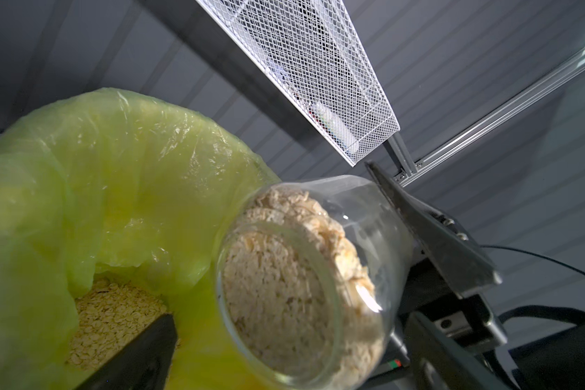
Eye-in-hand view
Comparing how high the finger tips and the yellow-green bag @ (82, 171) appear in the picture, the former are lower.
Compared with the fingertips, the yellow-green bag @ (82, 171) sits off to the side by 142 mm to the left.
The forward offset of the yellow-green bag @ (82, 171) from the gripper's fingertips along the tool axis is 87 mm.
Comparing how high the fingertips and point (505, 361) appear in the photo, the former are higher.
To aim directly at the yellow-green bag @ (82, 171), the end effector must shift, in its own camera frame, up.
